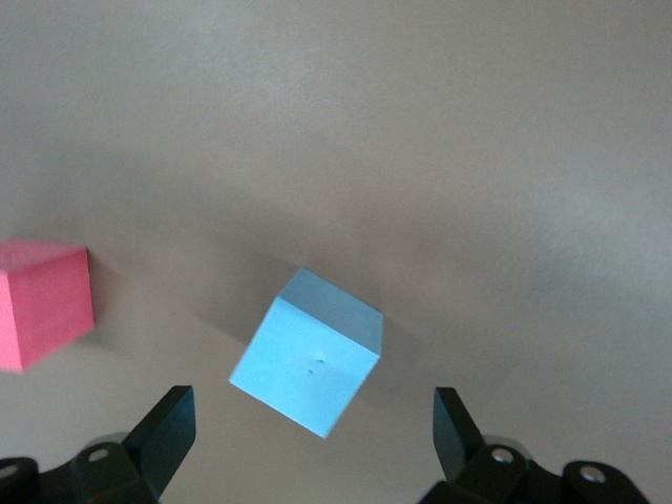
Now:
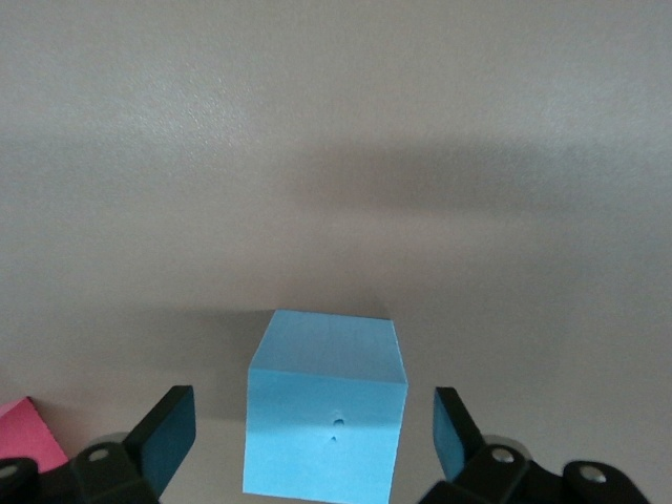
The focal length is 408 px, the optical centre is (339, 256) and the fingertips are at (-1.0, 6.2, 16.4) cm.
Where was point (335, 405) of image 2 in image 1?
[323, 349]
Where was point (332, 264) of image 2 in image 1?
[358, 252]
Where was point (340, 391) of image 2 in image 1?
[330, 340]
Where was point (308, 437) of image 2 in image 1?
[293, 363]
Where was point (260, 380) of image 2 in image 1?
[281, 308]
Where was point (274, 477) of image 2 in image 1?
[256, 381]
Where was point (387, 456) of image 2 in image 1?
[342, 400]
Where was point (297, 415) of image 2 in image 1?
[293, 344]
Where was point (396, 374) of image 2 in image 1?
[374, 347]
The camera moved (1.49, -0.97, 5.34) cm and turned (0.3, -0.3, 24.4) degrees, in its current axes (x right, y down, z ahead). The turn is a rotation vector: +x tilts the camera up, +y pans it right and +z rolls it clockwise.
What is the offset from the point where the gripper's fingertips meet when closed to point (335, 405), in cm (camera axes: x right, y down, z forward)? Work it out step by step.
Match in image 1: (323, 349)
Lens distortion: small
Without the rotation = (323, 349) rotated by (-0.3, 0.3, -24.4) degrees = (365, 349)
Disparity in y = 349 - 405 = -56 px
Pixels from centre = 349 - 256 = 93 px
Depth = (focal length * move down - pixels from centre * move ahead) / disparity = (408 * (-0.97) - 93 * 5.34) / (-56) = (-395.76 - 496.62) / (-56) = -892.38 / (-56) = 15.9 cm
Right of the camera = (x - centre x) * depth / focal length = (335 - 339) * 15.9 / 408 = -0.2 cm
Down from the camera = (y - centre y) * depth / focal length = (405 - 256) * 15.9 / 408 = 5.8 cm
From the fingertips = (right, down, depth) - fingertips = (-0.2, 5.8, 15.9) - (-1.0, 6.2, 16.4) = (0.8, -0.4, -0.5) cm
Between the fingers? yes
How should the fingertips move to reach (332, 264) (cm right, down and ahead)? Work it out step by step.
Match in image 1: (358, 252)
Lens distortion: small
Without the rotation = (358, 252) rotated by (-0.3, 0.3, -24.4) degrees = (357, 246)
Disparity in x = 357 - 332 = 25 px
Pixels from centre = 357 - 339 = 18 px
Depth = (focal length * move right - pixels from centre * move ahead) / disparity = (408 * 1.49 - 18 * 5.34) / 25 = (607.92 - 96.12) / 25 = 511.8 / 25 = 20.5 cm
Right of the camera = (x - centre x) * depth / focal length = (332 - 339) * 20.5 / 408 = -0.4 cm
Down from the camera = (y - centre y) * depth / focal length = (264 - 256) * 20.5 / 408 = 0.4 cm
From the fingertips = (right, down, depth) - fingertips = (-0.4, 0.4, 20.5) - (-1.0, 6.2, 16.4) = (0.6, -5.8, 4.1) cm
Between the fingers? no
